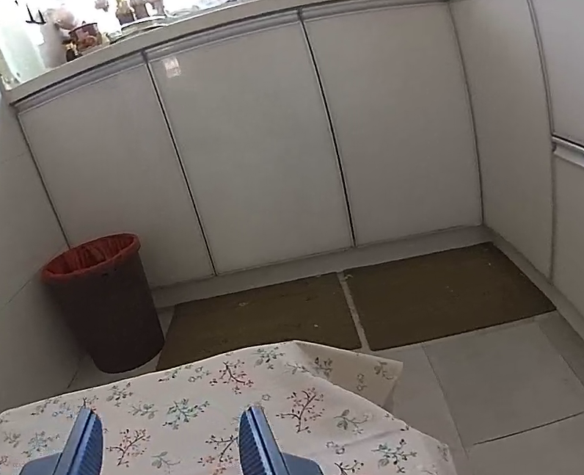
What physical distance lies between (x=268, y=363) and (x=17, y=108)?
1.024 meters

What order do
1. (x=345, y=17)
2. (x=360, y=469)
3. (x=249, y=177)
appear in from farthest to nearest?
1. (x=249, y=177)
2. (x=345, y=17)
3. (x=360, y=469)

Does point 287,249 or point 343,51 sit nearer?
point 343,51

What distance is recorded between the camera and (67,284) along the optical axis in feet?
3.113

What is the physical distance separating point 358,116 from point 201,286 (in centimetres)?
66.1

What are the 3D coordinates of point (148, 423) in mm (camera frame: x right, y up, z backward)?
(-163, -217, -479)

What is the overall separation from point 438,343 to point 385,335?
13.0cm

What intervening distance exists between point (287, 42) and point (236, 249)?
0.580 metres

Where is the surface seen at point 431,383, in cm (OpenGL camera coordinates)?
(29.0, -27.3, -84.2)

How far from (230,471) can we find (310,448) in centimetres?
8.5

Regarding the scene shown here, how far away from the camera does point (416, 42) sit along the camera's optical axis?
1.078 metres

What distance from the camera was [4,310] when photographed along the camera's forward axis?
0.846 meters

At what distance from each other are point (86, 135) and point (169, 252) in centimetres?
40.6

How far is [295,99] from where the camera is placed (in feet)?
3.672

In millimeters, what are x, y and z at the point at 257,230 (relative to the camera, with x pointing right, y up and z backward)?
(-93, 18, -1247)

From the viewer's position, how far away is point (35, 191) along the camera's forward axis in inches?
43.07

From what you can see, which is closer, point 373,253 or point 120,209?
point 120,209

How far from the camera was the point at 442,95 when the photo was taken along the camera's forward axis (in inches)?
44.50

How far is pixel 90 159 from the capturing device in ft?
3.719

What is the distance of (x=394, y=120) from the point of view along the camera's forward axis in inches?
45.38

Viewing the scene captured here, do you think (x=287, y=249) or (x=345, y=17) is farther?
(x=287, y=249)

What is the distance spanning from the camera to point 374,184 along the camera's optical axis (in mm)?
1217

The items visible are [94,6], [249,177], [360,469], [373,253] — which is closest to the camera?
[360,469]
